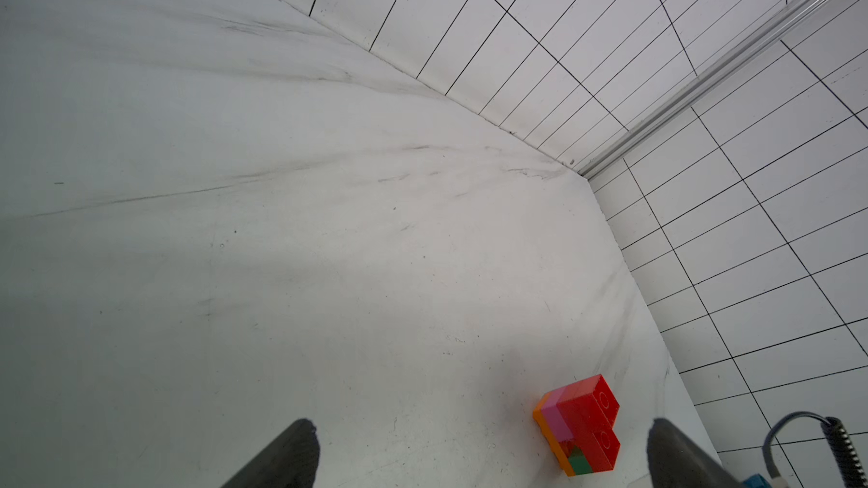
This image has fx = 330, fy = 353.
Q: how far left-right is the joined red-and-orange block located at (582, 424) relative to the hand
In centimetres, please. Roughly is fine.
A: right: 9 centimetres
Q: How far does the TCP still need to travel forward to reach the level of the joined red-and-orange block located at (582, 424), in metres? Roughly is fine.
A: approx. 0.13 metres
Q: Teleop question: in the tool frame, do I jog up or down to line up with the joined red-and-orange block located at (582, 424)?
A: down
